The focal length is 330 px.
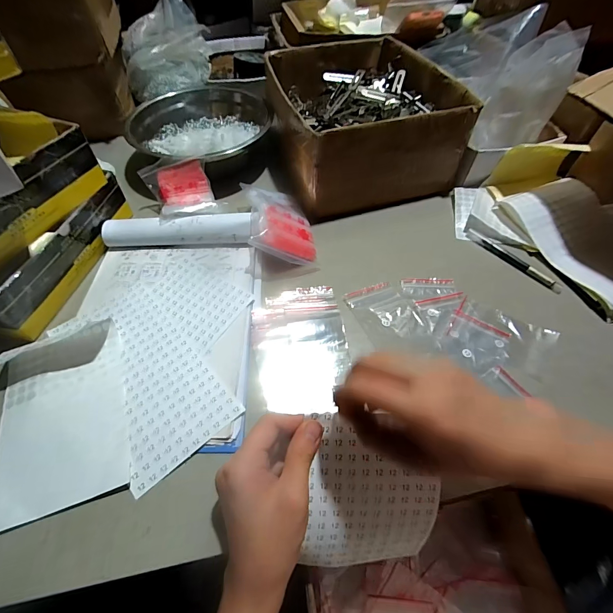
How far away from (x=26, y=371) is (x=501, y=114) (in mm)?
723

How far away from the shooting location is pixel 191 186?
49.7 centimetres

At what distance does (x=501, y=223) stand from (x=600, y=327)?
184mm

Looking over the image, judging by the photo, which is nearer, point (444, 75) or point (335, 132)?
point (335, 132)

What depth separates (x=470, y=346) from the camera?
0.387 meters

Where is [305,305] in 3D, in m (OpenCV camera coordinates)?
(-0.003, 0.000, 0.413)

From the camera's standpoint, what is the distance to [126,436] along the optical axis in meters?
0.304

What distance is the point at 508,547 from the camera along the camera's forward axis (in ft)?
1.211

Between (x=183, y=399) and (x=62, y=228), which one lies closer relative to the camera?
(x=183, y=399)

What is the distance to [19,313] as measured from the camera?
0.351m

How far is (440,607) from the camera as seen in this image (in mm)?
332

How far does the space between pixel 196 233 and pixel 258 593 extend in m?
0.397

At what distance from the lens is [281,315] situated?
39.8 centimetres

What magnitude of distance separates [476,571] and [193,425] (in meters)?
0.352

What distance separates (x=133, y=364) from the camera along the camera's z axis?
35.1cm

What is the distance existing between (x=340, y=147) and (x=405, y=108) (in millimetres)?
192

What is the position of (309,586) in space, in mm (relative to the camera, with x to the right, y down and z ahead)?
(2, 272, 303)

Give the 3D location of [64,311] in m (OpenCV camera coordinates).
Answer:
(-0.316, 0.007, 0.408)

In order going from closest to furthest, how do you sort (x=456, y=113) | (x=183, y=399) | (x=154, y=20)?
(x=183, y=399), (x=456, y=113), (x=154, y=20)

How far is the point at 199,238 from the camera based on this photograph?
45.0cm

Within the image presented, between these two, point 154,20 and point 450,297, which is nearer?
point 450,297

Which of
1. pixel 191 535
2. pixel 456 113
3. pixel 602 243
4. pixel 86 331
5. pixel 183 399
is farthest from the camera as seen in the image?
pixel 602 243

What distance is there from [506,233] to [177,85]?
677 mm
